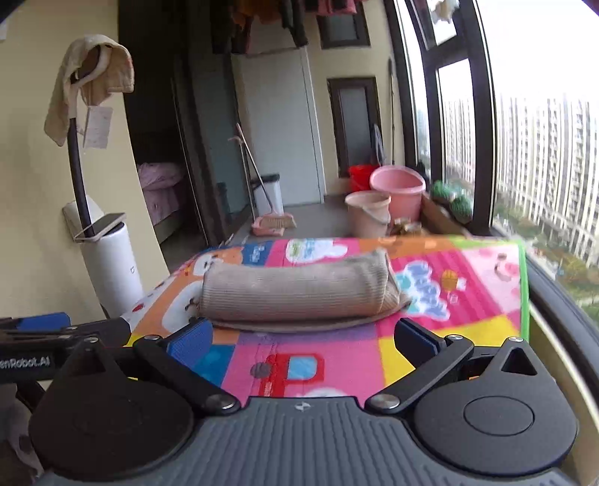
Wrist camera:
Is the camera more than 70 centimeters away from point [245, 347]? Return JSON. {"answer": false}
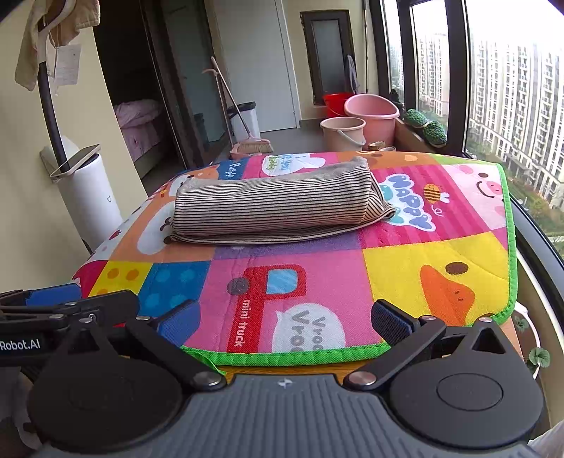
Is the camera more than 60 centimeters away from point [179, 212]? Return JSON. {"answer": false}
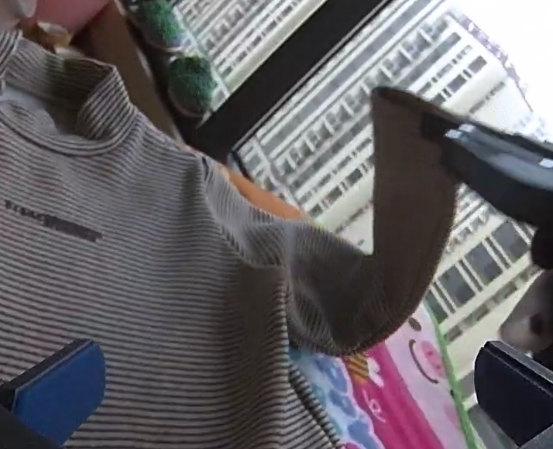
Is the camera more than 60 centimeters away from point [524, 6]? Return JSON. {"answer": true}
